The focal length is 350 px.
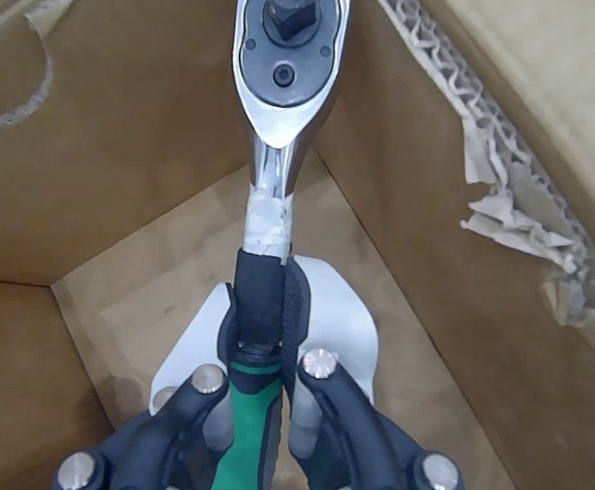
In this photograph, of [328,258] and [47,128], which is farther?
[328,258]

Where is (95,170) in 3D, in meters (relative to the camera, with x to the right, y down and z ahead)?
(-0.101, -0.036, 0.172)

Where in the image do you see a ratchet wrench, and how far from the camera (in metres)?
[292,44], 0.096 metres

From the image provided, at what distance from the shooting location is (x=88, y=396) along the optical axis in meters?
0.229

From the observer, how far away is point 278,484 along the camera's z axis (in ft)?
0.708

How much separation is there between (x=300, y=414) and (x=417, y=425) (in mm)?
164

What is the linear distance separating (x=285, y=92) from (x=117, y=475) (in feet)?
0.319

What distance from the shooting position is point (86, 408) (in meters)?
0.221

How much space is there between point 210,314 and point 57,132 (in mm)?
105

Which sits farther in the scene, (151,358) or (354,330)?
(151,358)

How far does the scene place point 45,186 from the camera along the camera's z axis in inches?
6.37

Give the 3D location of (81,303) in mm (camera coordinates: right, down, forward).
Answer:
(-157, 44, 243)

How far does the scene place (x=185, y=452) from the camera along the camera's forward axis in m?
0.072

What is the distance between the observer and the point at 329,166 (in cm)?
23.4

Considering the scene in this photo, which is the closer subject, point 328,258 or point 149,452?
point 149,452

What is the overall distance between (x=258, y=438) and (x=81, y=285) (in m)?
0.199

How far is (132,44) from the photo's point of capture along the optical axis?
0.126 meters

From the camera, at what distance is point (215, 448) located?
83 mm
